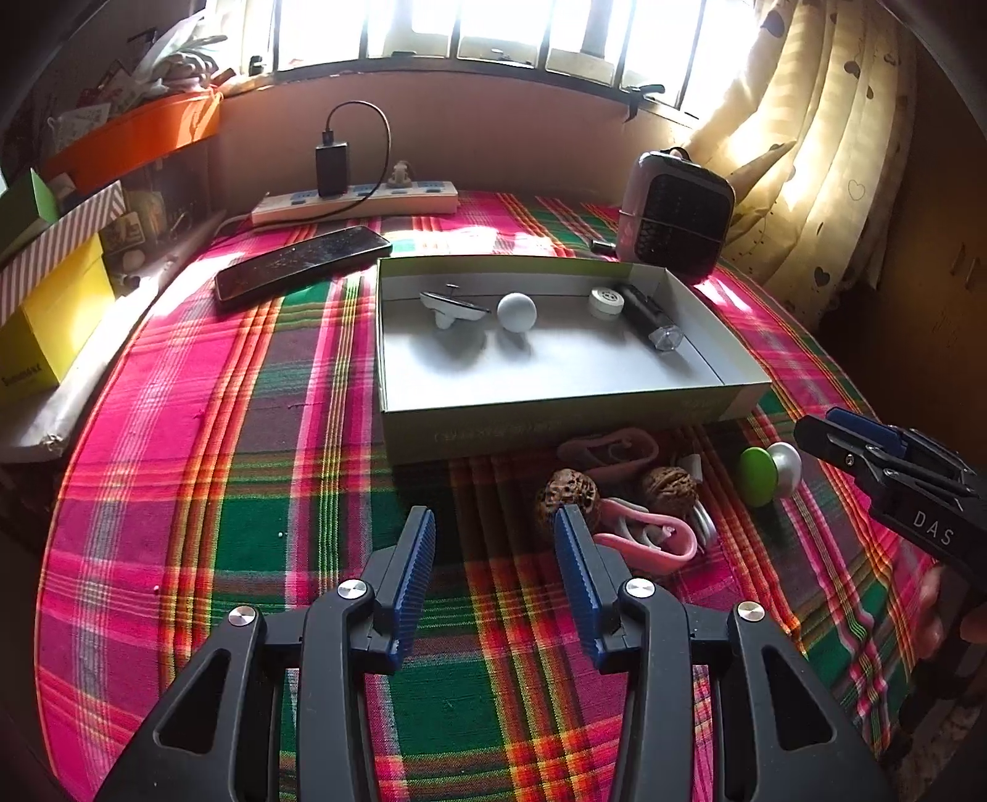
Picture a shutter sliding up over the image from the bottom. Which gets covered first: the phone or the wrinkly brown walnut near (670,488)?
the wrinkly brown walnut
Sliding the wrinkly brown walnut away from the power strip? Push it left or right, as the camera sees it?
right
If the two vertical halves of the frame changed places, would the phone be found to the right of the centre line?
yes
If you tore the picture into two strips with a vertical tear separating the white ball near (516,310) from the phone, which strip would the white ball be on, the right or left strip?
right
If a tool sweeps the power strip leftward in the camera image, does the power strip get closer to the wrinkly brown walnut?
no
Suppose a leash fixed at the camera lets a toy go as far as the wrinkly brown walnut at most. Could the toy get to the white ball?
no
